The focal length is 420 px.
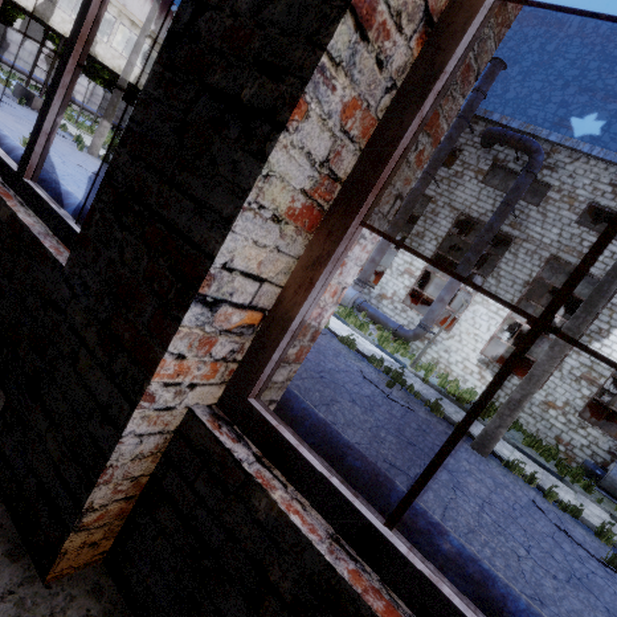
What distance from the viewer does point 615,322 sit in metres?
16.8

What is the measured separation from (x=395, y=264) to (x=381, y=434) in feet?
49.5

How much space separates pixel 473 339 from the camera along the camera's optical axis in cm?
1938

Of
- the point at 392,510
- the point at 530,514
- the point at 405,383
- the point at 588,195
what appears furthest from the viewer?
the point at 588,195

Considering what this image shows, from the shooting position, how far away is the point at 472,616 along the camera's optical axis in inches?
37.5

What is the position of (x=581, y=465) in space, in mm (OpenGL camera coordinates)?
(10142, -5850, -15284)

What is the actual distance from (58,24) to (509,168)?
25.2m

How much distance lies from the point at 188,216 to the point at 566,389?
64.7ft

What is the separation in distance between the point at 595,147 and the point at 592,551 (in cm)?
1616

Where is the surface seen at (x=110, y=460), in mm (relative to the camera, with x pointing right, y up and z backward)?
(-576, -444, -1201)

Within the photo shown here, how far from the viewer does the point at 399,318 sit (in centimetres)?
2135

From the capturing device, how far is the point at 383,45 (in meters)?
1.13

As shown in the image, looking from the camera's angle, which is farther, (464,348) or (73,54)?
(464,348)

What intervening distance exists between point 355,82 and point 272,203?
37 centimetres

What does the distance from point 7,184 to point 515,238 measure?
2012 cm

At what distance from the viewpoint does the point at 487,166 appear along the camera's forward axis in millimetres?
20346

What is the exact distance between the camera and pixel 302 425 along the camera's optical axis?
11.1 ft

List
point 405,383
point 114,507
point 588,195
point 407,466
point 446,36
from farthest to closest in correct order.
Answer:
point 588,195
point 405,383
point 407,466
point 114,507
point 446,36

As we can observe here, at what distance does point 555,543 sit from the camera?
766 cm

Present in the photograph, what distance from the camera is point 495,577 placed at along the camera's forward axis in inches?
105

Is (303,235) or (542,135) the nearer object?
(303,235)

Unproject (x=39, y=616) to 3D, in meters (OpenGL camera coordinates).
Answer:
(-0.80, -0.92, -1.19)

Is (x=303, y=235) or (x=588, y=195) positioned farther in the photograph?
(x=588, y=195)
